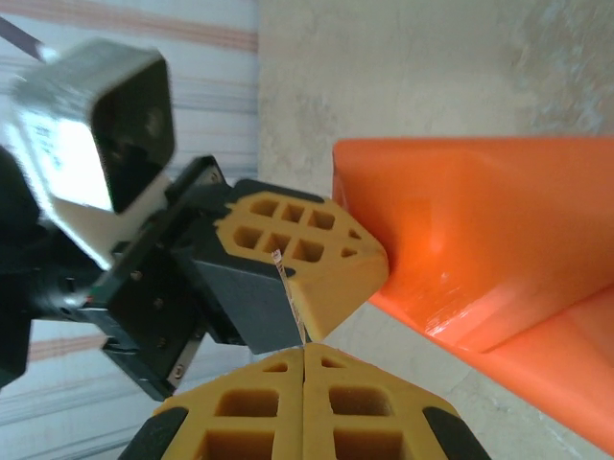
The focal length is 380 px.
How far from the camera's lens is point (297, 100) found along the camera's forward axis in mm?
537

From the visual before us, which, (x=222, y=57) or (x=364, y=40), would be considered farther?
(x=222, y=57)

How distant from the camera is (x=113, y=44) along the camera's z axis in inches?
4.67

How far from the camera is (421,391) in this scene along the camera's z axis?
0.07 m

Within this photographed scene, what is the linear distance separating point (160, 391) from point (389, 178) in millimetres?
122

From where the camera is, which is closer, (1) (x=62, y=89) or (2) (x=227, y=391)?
(2) (x=227, y=391)

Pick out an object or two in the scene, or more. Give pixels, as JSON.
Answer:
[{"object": "thin clear strip", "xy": [288, 296]}]

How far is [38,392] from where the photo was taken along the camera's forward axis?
61.5 cm

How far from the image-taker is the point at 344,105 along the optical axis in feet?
1.42

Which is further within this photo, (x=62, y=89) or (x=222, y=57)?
(x=222, y=57)

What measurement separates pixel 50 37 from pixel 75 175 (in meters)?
0.57

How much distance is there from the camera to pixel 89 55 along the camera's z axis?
0.11 m

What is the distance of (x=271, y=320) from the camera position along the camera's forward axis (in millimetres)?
142

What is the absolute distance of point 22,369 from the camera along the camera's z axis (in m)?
0.20

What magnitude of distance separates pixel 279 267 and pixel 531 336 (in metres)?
0.08

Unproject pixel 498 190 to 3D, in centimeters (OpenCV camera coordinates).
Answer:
(5.3, -1.0, 10.2)

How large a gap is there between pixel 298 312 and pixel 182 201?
67 mm

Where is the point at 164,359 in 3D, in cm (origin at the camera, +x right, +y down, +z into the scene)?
(-5.4, 5.1, 14.5)
